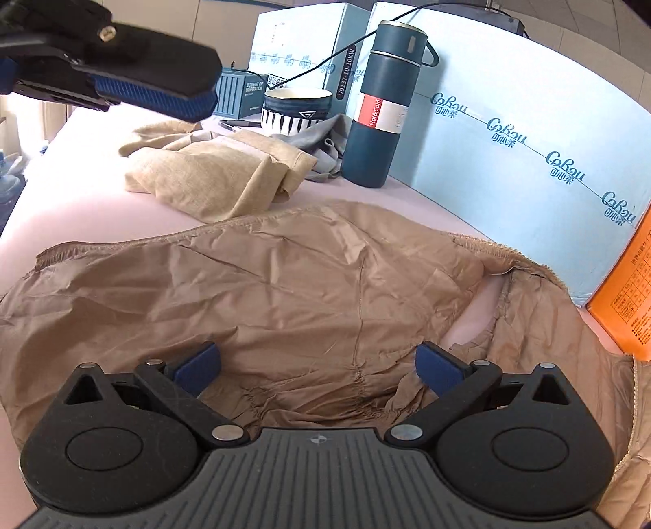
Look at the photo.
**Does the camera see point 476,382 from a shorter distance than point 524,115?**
Yes.

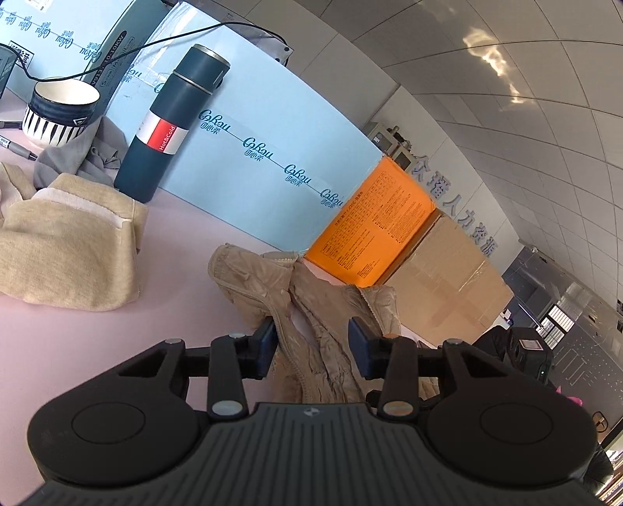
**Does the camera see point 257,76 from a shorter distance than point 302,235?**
Yes.

